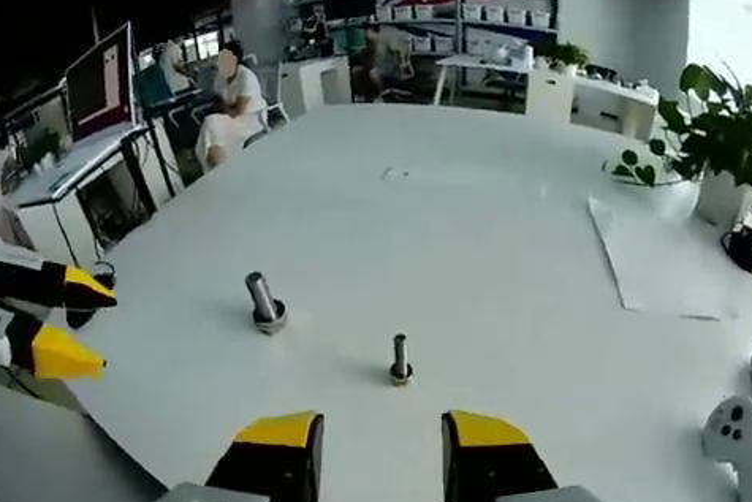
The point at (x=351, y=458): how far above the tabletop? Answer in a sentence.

Its height is 0 mm.

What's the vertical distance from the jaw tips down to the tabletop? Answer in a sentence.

The tips are 137 mm up.

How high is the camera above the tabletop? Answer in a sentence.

It's 262 mm up.

